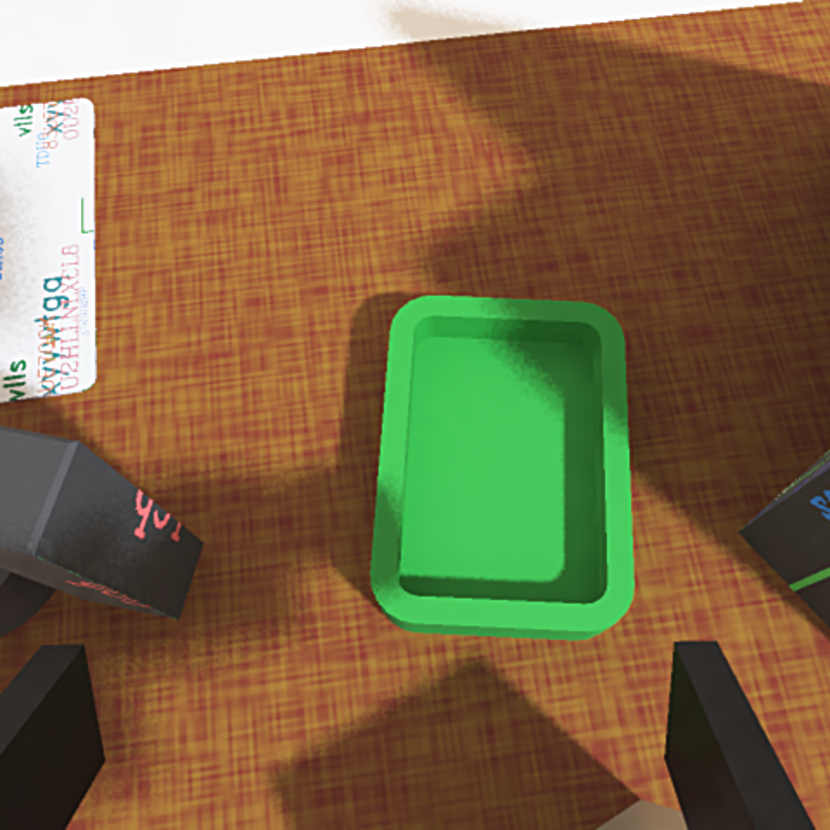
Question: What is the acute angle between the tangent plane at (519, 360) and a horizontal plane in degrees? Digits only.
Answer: 0

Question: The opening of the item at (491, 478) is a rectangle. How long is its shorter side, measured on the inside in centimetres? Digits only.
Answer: 4

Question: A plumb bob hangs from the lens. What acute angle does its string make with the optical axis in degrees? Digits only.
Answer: 22

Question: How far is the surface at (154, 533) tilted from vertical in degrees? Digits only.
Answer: 0

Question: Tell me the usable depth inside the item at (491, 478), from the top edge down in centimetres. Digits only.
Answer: 1

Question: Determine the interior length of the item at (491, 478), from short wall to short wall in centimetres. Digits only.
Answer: 6

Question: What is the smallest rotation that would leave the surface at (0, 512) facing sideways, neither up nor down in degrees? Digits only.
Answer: 90

